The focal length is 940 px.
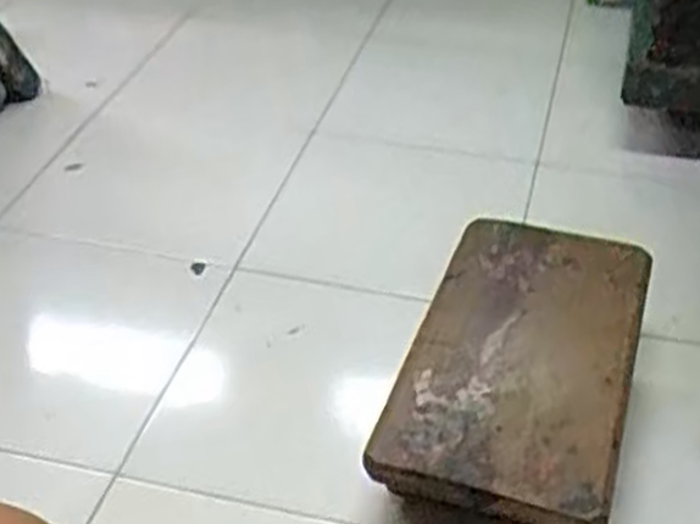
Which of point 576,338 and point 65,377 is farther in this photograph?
point 65,377

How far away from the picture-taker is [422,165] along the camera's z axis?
1.539 meters

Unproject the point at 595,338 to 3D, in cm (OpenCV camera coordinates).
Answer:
(20.6, 6.4, 78.1)

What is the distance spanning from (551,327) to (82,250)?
0.541 meters

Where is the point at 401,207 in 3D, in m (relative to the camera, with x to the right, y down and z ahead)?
(0.085, -0.088, 1.551)

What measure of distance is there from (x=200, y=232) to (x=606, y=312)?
662mm

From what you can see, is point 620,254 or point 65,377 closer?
point 620,254

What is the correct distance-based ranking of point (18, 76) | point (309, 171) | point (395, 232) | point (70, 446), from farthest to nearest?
point (395, 232), point (309, 171), point (18, 76), point (70, 446)

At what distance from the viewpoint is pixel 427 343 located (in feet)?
2.567

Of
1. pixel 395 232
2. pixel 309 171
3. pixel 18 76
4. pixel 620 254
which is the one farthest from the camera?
pixel 395 232

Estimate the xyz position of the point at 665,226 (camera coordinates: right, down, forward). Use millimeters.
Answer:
(386, -44, 1150)

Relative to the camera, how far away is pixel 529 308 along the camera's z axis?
2.692ft

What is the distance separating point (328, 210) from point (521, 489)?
86.1cm

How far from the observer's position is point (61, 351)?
39.98 inches

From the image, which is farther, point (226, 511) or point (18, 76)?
point (18, 76)

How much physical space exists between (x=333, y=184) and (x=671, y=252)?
0.520 metres

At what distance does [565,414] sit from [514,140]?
3.133ft

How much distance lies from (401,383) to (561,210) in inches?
18.91

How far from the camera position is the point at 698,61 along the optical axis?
1.087m

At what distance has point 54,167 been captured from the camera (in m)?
1.205

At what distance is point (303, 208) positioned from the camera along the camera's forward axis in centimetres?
142.4

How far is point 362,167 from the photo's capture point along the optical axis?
4.764 ft

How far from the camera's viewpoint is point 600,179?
3.804 ft
